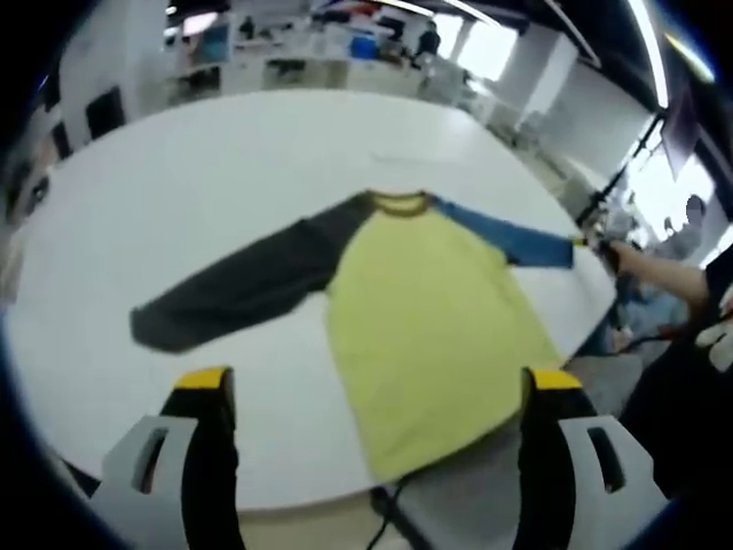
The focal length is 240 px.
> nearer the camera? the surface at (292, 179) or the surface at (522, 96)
The surface at (292, 179)
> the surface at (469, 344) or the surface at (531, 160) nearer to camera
The surface at (469, 344)
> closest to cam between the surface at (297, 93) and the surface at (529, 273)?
The surface at (529, 273)
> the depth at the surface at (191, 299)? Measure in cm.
Approx. 25.7 cm
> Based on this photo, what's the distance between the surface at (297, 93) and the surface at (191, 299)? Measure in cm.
Approx. 87.3 cm
